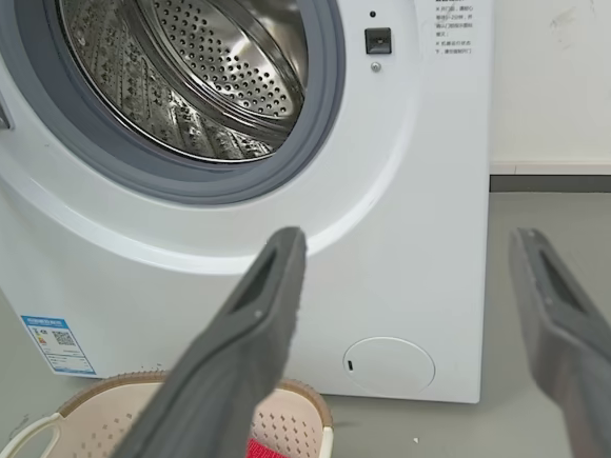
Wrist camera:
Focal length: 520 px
Looking at the surface at x=4, y=145 and the surface at x=160, y=66, what sits nearer the lens is the surface at x=4, y=145.
Looking at the surface at x=12, y=277 and the surface at x=211, y=63, what sits nearer the lens is the surface at x=12, y=277.
Looking at the surface at x=353, y=173 and the surface at x=87, y=73, what sits nearer the lens is the surface at x=353, y=173.
The camera depth at the surface at x=499, y=449 is 61.7 centimeters.
A string stretched from the surface at x=12, y=277 to the surface at x=353, y=173 would measure 46.8 centimeters.
